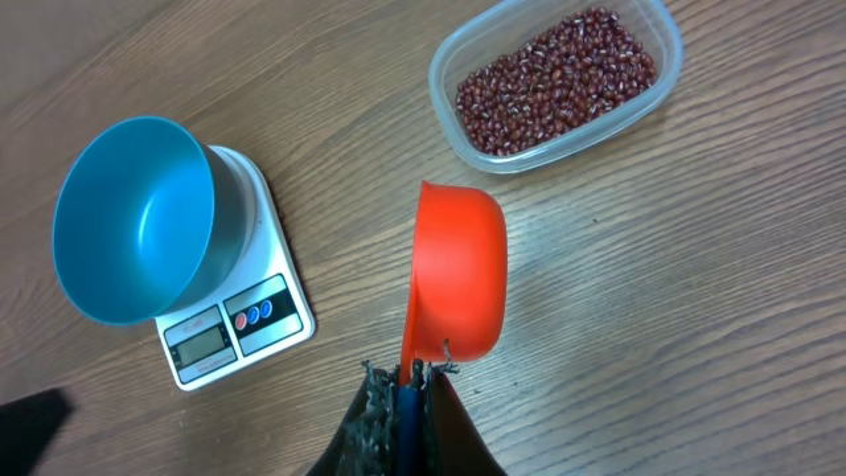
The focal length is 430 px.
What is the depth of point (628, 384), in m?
0.310
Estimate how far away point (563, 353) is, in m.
0.326
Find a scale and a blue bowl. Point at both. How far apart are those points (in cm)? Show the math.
Scale: pixel (251, 319), depth ≈ 38.6 cm
Blue bowl: pixel (148, 222), depth ≈ 40.6 cm
Difference in the image plane ≈ 13.8 cm
Depth difference = 40.6 - 38.6 = 2.0 cm
Total distance = √(difference in the image plane² + depth difference²) = √(13.8² + 2.0²) = 13.9 cm
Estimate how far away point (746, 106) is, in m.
0.316
